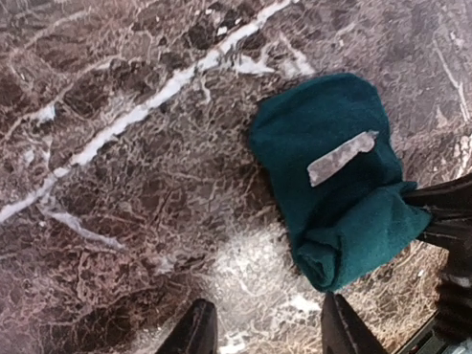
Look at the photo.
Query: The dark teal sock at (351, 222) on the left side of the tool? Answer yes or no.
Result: no
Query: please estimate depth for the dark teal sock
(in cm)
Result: 13.8 centimetres
